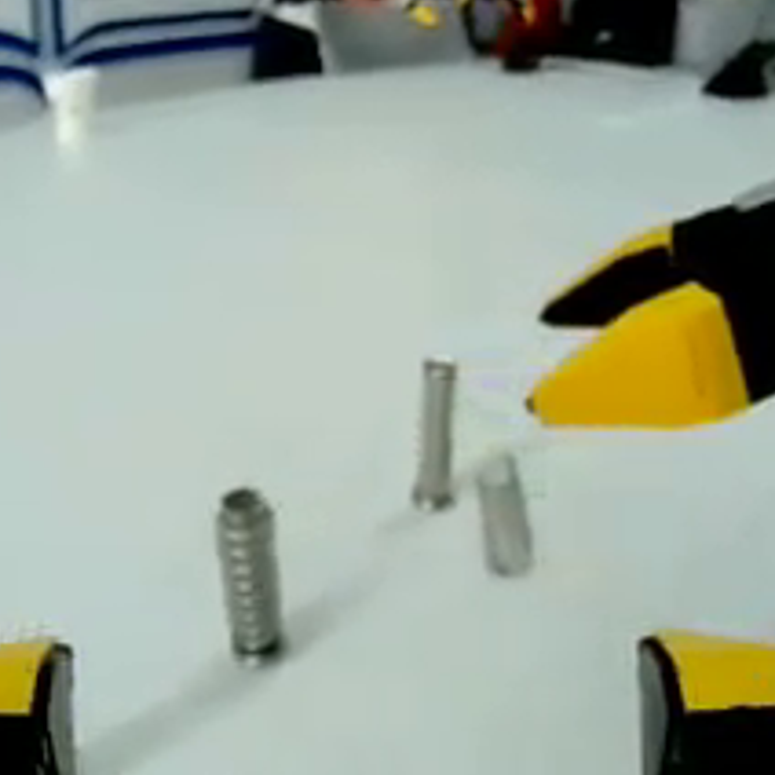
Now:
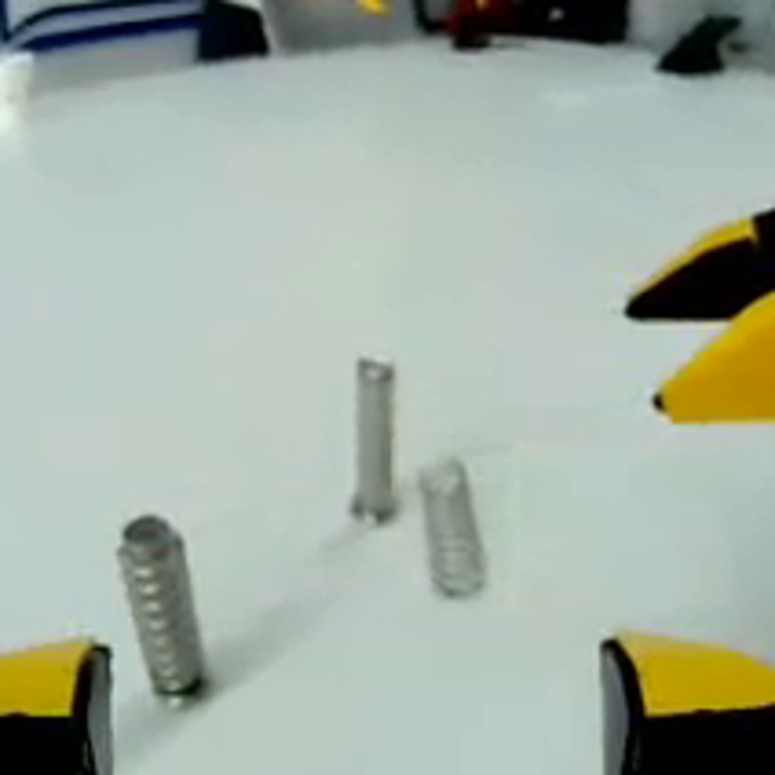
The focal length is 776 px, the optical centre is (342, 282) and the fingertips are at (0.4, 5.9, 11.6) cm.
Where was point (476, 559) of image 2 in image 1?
[527, 548]
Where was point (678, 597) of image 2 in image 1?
[720, 590]
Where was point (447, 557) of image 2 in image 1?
[500, 545]
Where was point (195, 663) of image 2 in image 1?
[274, 627]
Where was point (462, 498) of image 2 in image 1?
[513, 491]
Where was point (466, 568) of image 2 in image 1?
[518, 555]
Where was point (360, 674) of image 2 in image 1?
[417, 645]
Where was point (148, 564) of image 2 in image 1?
[241, 530]
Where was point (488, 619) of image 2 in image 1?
[536, 606]
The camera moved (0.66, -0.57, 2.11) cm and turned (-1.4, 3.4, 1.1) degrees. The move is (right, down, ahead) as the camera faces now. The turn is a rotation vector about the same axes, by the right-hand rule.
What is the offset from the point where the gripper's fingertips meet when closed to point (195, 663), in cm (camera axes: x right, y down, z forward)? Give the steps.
Same point in image 1: (274, 627)
Lens distortion: too large to triangulate
Depth by eye ≈ 18.0 cm
Right of the camera ≈ -3.8 cm
Down from the camera ≈ 9.8 cm
From the fingertips = (right, down, depth) - fingertips = (-3.8, 9.8, 18.0) - (0.4, 5.9, 11.6) = (-4.2, 3.9, 6.4) cm
Would closing now pinch that exact spot? no
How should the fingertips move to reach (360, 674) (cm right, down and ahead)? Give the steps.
Same point in image 1: (417, 645)
Lens distortion: too large to triangulate
Depth by eye ≈ 19.1 cm
Right of the camera ≈ 0.5 cm
Down from the camera ≈ 10.6 cm
From the fingertips = (right, down, depth) - fingertips = (0.5, 10.6, 19.1) - (0.4, 5.9, 11.6) = (0.1, 4.7, 7.5) cm
Would closing now pinch that exact spot? no
